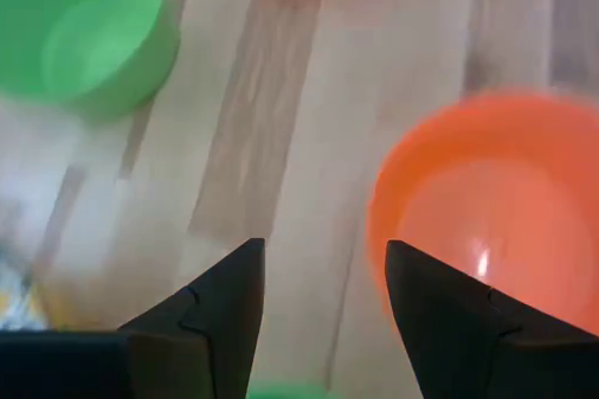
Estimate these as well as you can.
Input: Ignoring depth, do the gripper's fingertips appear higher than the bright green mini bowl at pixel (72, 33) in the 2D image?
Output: no
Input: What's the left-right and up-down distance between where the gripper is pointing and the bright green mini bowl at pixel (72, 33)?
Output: left by 15.9 cm; up by 6.4 cm
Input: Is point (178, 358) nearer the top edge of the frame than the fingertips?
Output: no
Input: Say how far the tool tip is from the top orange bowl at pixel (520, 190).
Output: 12.7 cm
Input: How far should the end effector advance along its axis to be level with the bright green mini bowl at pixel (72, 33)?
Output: 17.8 cm
